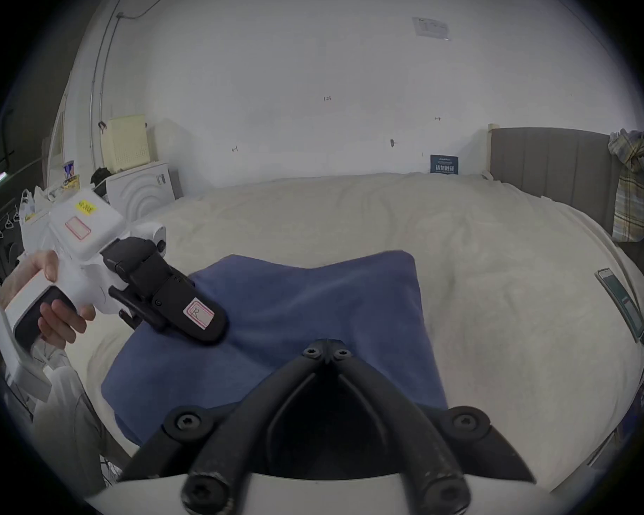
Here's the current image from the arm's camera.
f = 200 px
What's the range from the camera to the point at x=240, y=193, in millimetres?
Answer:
771
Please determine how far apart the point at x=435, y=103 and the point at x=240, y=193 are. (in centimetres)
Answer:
111.1
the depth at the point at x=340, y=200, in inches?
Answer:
19.3
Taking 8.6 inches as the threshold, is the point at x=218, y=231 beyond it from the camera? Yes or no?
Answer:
Yes.
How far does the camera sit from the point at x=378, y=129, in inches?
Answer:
35.7
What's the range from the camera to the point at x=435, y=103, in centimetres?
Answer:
75.0
